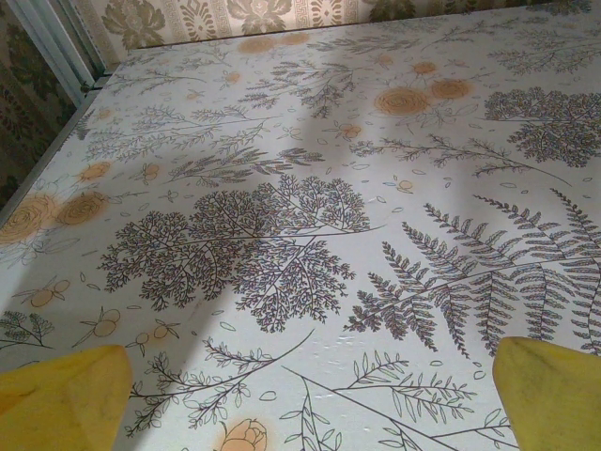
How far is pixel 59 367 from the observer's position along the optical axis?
0.259 ft

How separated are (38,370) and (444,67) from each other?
0.34 metres

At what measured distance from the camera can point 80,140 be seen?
0.30m

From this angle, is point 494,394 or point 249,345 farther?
point 249,345

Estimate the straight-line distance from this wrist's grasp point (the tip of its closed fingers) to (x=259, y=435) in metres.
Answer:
0.07

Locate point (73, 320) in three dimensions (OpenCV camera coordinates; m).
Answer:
(-0.119, 0.049, 0.187)

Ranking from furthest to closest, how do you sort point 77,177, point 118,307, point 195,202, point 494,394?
point 77,177, point 195,202, point 118,307, point 494,394

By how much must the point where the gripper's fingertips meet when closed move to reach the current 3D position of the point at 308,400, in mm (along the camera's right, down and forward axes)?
(0, 37, 56)

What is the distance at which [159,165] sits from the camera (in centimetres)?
26.5

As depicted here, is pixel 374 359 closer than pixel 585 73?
Yes

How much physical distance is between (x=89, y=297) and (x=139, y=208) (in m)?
0.07

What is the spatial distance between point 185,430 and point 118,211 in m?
0.15

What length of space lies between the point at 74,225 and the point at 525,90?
1.093ft

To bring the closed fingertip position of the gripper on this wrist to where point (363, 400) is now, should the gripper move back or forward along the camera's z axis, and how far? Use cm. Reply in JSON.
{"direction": "forward", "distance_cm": 5.3}

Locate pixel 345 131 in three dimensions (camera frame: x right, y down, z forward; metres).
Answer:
(0.030, -0.069, 0.266)

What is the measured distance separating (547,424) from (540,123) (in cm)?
23.3

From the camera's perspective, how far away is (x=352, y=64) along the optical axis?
1.083 ft

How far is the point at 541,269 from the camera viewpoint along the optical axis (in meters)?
0.18

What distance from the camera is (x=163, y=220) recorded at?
228mm

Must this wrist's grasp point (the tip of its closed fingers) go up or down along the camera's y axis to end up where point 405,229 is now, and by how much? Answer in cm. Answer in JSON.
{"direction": "up", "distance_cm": 3.2}

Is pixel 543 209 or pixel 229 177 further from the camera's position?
pixel 229 177

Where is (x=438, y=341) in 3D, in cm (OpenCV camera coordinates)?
(5.9, 5.0, 15.9)

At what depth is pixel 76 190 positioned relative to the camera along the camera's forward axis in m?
0.26

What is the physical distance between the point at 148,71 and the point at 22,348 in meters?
0.29

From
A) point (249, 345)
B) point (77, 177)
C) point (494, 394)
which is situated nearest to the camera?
point (494, 394)

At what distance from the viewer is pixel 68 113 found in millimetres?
418

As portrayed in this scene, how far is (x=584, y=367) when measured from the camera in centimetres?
7.3
